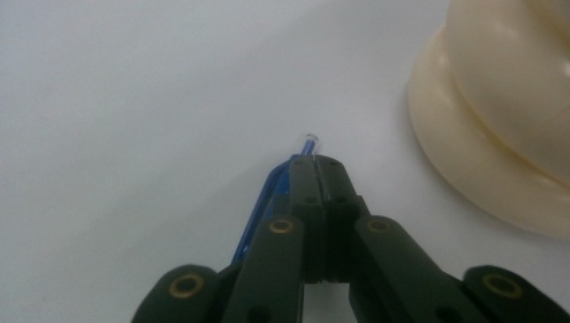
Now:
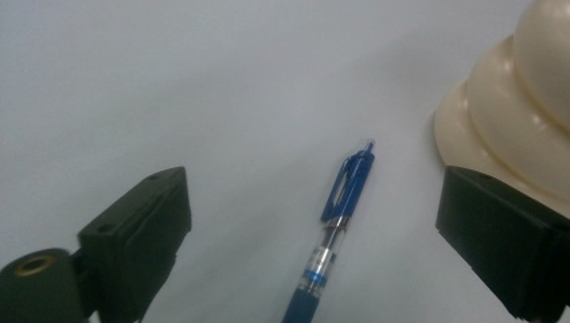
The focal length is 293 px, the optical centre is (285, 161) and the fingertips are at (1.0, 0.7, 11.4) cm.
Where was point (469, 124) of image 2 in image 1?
[455, 91]
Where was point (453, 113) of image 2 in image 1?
[433, 76]
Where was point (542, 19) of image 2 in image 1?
out of view
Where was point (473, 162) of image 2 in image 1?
[468, 153]
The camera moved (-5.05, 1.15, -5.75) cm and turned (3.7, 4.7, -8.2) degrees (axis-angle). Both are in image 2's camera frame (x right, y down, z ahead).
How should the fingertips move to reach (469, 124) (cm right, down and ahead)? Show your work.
In image 1: (455, 91)
Lens distortion: small
With the camera's turn undone = (455, 91) rotated by (-3.7, -4.7, 8.2) degrees = (429, 135)
Disparity in x = 429 − 469 = -40 px
Pixels from centre = 429 − 285 = 144 px
Depth = (focal length × move right − pixels from centre × move ahead) / disparity = (293 × (-5.05) − 144 × (-5.75)) / (-40) = (-1479.65 − (-828)) / (-40) = -651.65 / (-40) = 16.3 cm
Right of the camera ≈ 10.4 cm
Down from the camera ≈ -2.1 cm
From the fingertips = (right, down, depth) − fingertips = (10.4, -2.1, 16.3) − (1.0, 0.7, 11.4) = (9.4, -2.8, 4.9) cm
Is that point where the fingertips would close? no
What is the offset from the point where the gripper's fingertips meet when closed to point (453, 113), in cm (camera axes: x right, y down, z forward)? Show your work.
In image 1: (433, 76)
Lens distortion: small
With the camera's turn undone = (433, 76) rotated by (-3.7, -4.7, 8.2) degrees = (411, 118)
Disparity in x = 411 − 453 = -42 px
Pixels from centre = 411 − 285 = 126 px
Depth = (focal length × move right − pixels from centre × move ahead) / disparity = (293 × (-5.05) − 126 × (-5.75)) / (-42) = (-1479.65 − (-724.5)) / (-42) = -755.15 / (-42) = 18.0 cm
Right of the camera = (x − centre x) × depth / focal length = (453 − 285) × 18.0 / 293 = 10.3 cm
Down from the camera = (y − centre y) × depth / focal length = (113 − 161) × 18.0 / 293 = -2.9 cm
From the fingertips = (right, down, depth) − fingertips = (10.3, -2.9, 18.0) − (1.0, 0.7, 11.4) = (9.3, -3.6, 6.6) cm
Is that point where the fingertips would close? no
